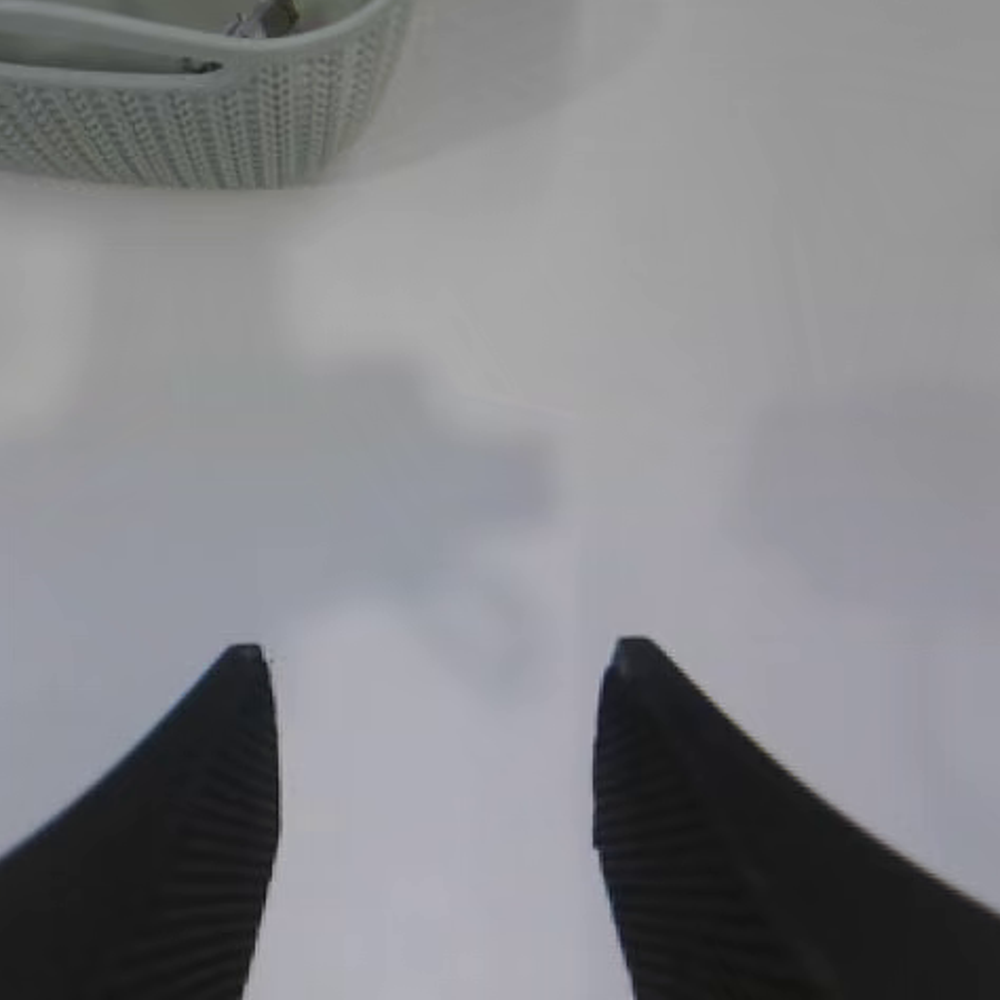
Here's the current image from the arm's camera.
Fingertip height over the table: 6.1 in.
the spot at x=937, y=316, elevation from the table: 0.0 in.
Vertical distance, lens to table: 10.9 in.
